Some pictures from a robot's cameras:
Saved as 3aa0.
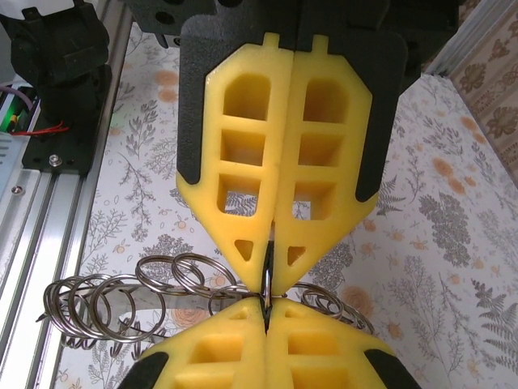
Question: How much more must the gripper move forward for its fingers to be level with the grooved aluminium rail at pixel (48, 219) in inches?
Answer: 9.1

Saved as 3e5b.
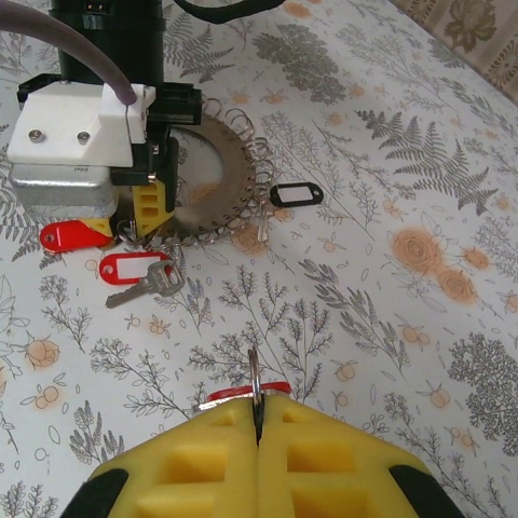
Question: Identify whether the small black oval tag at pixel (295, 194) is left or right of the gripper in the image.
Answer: right

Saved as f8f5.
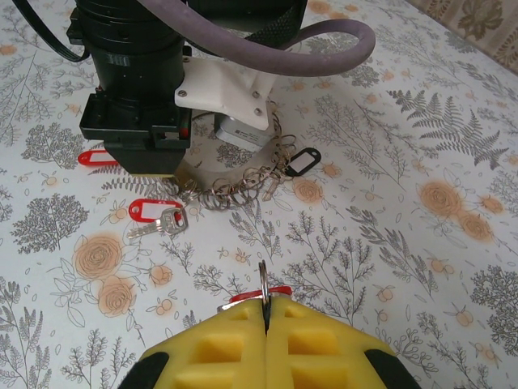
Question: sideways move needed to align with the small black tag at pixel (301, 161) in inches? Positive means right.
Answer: 1.7

